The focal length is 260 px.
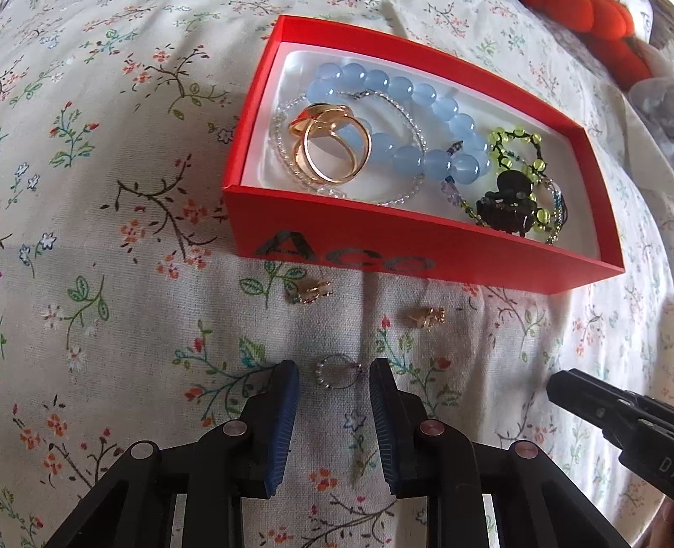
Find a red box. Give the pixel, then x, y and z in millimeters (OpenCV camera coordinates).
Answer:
(379, 248), at (15, -12, 107)

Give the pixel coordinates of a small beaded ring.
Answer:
(339, 371)

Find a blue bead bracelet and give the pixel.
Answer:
[421, 121]

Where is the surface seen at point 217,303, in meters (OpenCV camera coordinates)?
(-0.047, 0.008, 0.114)

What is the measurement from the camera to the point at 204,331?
0.110 meters

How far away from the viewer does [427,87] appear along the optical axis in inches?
4.53

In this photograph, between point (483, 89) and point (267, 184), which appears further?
point (483, 89)

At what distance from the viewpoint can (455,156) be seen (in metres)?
0.114

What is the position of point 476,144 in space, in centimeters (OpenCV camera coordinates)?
(6.0, -6.0, 11.4)

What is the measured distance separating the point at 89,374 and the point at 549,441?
23.7 centimetres

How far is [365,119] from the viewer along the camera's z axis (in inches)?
4.37

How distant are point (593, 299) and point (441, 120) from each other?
0.182m

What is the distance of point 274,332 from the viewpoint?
0.387 ft

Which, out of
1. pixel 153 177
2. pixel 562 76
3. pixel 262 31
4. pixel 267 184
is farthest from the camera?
pixel 562 76

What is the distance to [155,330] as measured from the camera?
0.338ft

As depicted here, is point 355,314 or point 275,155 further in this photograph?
point 355,314

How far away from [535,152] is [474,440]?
149 mm

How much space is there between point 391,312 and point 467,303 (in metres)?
0.039

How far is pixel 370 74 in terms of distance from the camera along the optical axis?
0.364 feet

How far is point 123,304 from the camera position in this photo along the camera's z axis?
100mm
